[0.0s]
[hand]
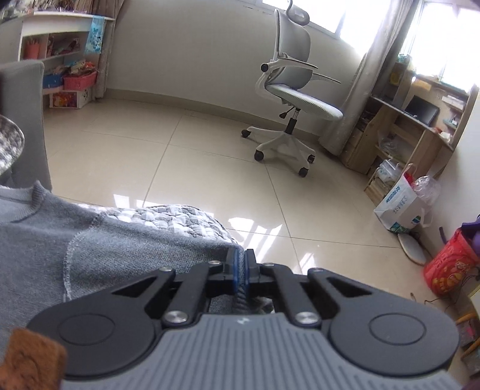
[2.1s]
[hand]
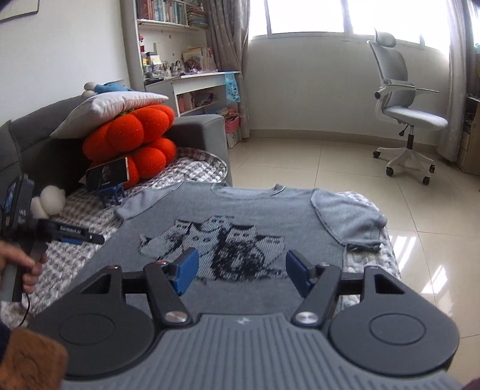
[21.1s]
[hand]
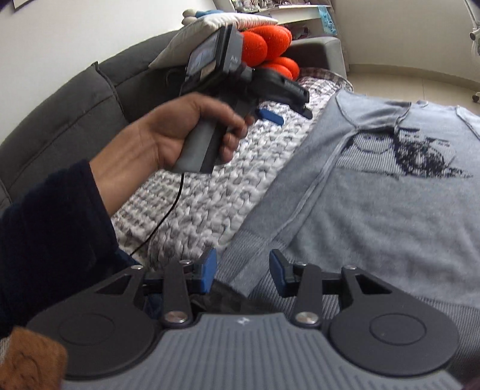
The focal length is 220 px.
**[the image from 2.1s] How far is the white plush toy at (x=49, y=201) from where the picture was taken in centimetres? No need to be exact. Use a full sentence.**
The depth of the white plush toy at (x=49, y=201) is 57 cm.

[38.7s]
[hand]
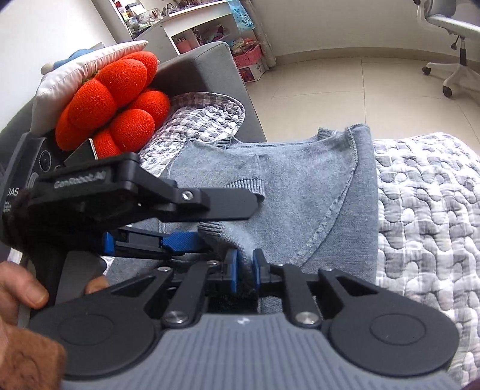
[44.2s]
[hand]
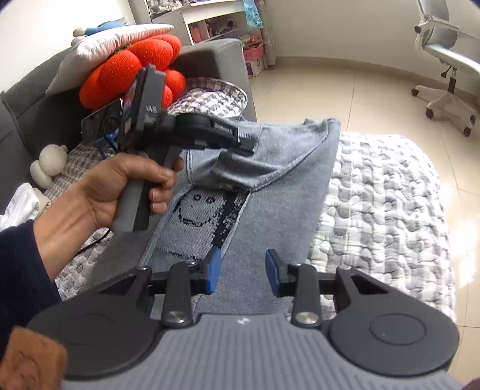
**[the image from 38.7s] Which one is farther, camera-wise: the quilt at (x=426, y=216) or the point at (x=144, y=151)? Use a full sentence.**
Of the quilt at (x=426, y=216) and the point at (x=144, y=151), the one sitting further away is the point at (x=144, y=151).

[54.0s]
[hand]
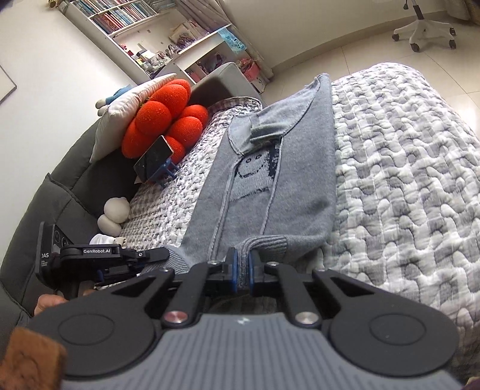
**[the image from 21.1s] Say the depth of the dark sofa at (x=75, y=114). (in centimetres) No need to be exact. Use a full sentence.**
Judging by eye, the dark sofa at (x=75, y=114) is 60 cm from the camera.

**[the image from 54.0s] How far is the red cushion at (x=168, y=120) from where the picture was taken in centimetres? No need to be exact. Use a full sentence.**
The red cushion at (x=168, y=120) has a depth from the camera of 72 cm.

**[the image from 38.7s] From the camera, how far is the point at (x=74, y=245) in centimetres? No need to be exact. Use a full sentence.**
The estimated depth of the point at (x=74, y=245) from the camera is 12 cm.

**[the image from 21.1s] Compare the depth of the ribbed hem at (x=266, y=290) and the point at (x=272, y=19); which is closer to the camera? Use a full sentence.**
In the comparison between the ribbed hem at (x=266, y=290) and the point at (x=272, y=19), the closer to the camera is the ribbed hem at (x=266, y=290).

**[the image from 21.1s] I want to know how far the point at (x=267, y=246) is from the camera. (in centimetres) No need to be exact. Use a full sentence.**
Along the camera's viewing axis, the point at (x=267, y=246) is 25 cm out.

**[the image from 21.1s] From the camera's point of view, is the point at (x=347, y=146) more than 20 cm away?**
yes

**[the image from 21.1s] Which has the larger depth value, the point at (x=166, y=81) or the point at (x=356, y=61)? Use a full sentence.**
Out of the point at (x=166, y=81) and the point at (x=356, y=61), the one further from the camera is the point at (x=356, y=61).

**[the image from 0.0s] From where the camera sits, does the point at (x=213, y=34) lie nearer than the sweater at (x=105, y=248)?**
no

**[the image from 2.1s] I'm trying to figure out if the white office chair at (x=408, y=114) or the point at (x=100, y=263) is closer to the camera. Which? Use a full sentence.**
Between the white office chair at (x=408, y=114) and the point at (x=100, y=263), the one that comes first in depth is the point at (x=100, y=263).

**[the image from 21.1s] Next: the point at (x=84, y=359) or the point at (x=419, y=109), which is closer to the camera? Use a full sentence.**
Of the point at (x=419, y=109) and the point at (x=84, y=359), the one nearer the lens is the point at (x=84, y=359).

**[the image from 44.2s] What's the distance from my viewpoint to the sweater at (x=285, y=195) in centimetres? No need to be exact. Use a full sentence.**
Measured from the camera, the sweater at (x=285, y=195) is 28 cm away.

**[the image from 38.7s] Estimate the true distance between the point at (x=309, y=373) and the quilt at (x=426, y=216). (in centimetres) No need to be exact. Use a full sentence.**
The quilt at (x=426, y=216) lies at a distance from the point at (x=309, y=373) of about 19 cm.

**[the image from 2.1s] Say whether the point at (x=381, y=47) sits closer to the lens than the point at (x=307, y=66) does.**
yes

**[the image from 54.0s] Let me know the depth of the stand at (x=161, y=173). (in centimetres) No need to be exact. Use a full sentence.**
The z-distance from the camera to the stand at (x=161, y=173) is 67 cm.

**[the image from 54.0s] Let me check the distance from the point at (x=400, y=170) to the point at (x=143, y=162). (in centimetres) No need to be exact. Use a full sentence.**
The straight-line distance between the point at (x=400, y=170) and the point at (x=143, y=162) is 71 cm.

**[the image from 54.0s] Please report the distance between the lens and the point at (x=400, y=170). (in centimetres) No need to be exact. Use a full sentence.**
The point at (x=400, y=170) lies at roughly 20 cm from the camera.

